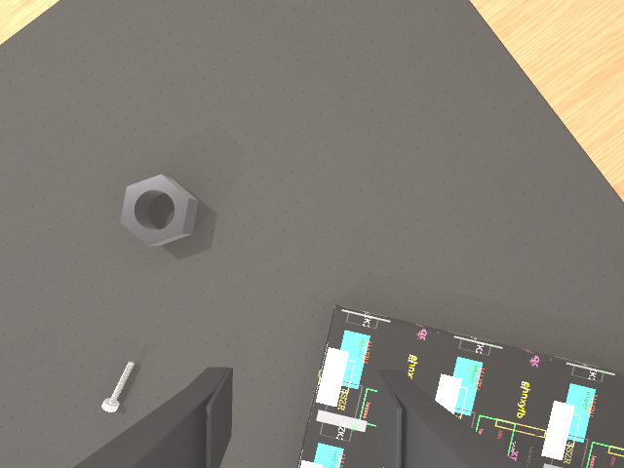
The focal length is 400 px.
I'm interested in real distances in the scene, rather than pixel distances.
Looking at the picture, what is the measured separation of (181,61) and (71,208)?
0.120 meters

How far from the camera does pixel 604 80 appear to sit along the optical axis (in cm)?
105.7

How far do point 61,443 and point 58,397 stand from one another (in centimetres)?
3.0

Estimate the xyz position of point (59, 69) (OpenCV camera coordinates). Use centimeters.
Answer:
(-16.6, -10.8, 26.5)

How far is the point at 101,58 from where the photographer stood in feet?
0.869

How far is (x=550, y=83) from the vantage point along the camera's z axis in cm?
105.8

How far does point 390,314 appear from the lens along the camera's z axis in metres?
0.263

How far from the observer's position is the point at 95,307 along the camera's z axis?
0.866ft

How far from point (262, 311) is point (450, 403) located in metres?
0.131

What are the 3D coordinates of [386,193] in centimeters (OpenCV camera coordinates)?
(4.9, -2.7, 26.4)

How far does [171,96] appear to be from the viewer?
0.265 metres

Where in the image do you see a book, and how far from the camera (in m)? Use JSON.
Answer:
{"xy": [470, 383], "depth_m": 0.249}

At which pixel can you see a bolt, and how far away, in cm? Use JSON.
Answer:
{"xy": [112, 401], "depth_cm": 25.7}

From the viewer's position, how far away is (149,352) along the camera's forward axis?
26.4cm

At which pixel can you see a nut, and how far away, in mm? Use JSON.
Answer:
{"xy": [141, 204], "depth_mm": 253}

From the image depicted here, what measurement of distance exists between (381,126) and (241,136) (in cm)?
9.3

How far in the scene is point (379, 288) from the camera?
26.4 cm
